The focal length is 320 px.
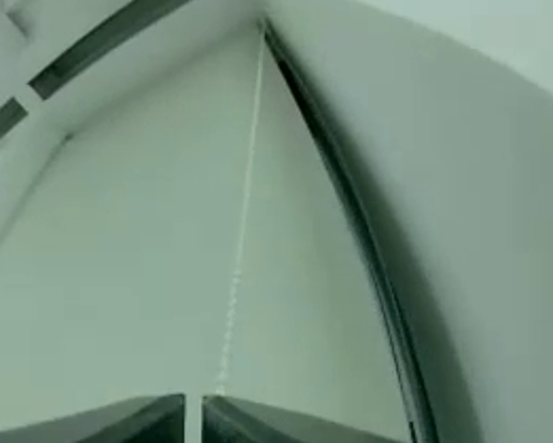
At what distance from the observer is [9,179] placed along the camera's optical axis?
67.7cm

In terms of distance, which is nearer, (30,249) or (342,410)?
(342,410)

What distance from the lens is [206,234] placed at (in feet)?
1.134

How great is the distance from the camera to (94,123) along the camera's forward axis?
87.1 cm

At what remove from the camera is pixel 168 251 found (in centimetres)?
34.6

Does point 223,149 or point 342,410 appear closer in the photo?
point 342,410

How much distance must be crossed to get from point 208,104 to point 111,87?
53.8 cm

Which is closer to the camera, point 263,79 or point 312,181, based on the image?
point 312,181

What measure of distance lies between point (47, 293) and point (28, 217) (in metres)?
0.347

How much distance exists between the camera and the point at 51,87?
3.219ft

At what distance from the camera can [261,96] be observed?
0.522 meters

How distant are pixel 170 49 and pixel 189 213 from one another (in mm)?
720

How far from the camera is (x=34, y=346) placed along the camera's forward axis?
308 millimetres

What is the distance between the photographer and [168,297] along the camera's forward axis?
11.84 inches

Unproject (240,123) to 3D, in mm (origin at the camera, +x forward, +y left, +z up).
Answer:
(483, 52, 150)

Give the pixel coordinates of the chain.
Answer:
(236,276)

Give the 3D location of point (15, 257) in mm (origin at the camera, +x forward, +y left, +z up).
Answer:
(483, 495, -65)

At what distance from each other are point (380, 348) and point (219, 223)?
0.209 metres
